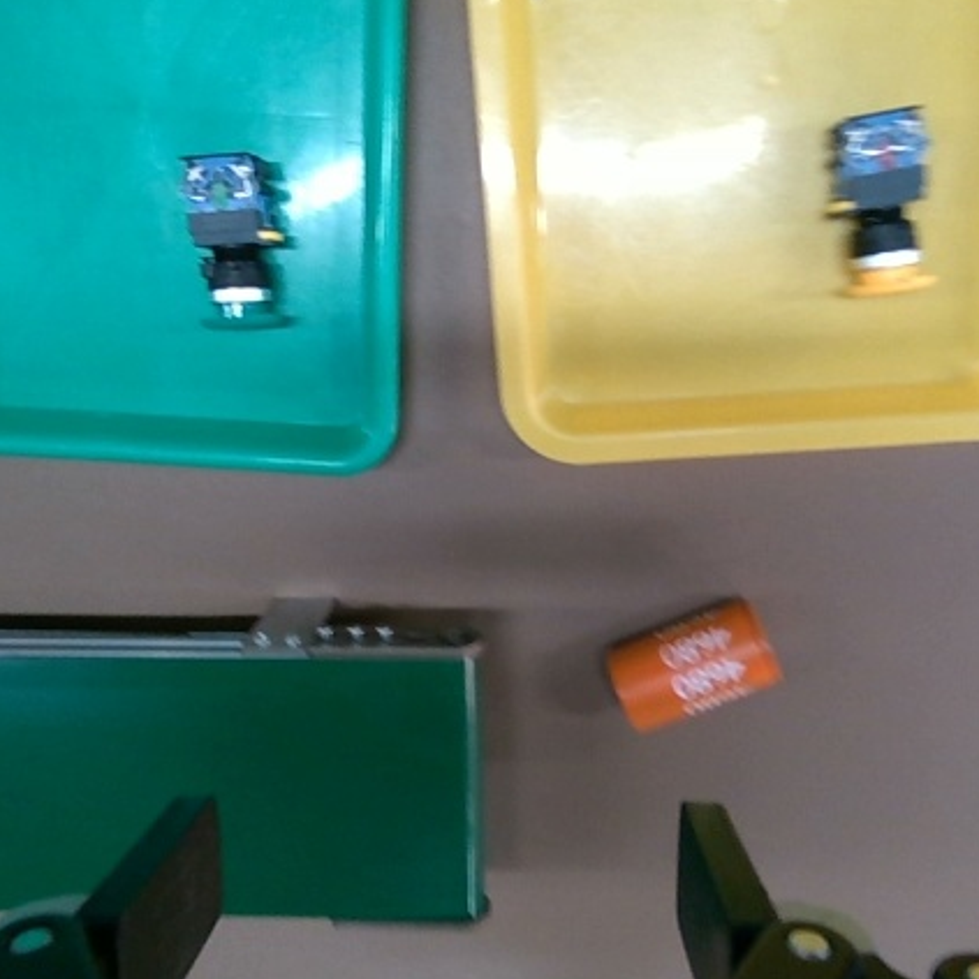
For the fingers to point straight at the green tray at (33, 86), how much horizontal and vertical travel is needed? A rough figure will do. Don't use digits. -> left twenty-two centimetres, then up twenty-three centimetres
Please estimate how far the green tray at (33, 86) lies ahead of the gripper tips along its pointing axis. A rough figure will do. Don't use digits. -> twenty-nine centimetres
